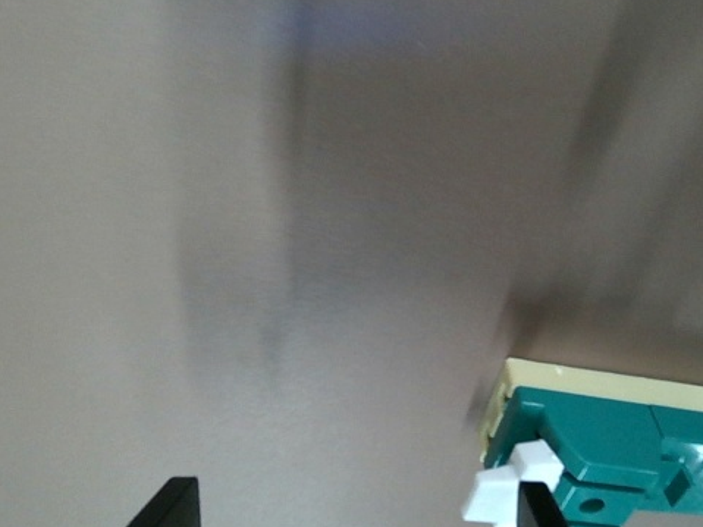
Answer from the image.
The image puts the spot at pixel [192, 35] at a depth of 160 mm.
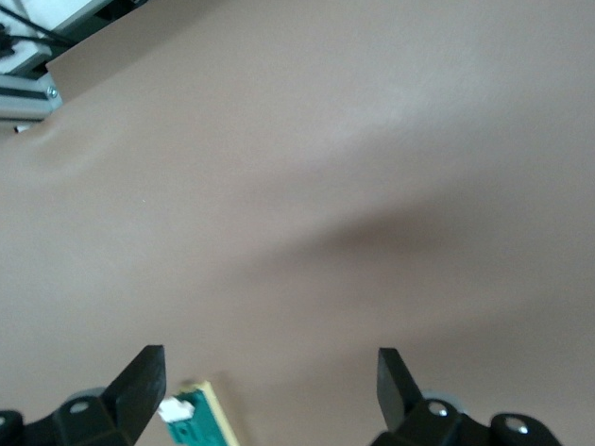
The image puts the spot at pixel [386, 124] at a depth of 331 mm.
